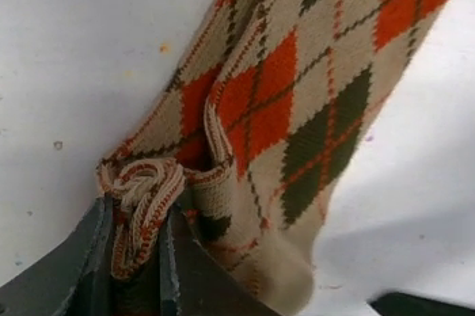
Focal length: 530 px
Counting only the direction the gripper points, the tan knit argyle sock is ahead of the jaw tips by 6.3 cm.
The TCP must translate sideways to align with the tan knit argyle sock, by 5.7 cm right.
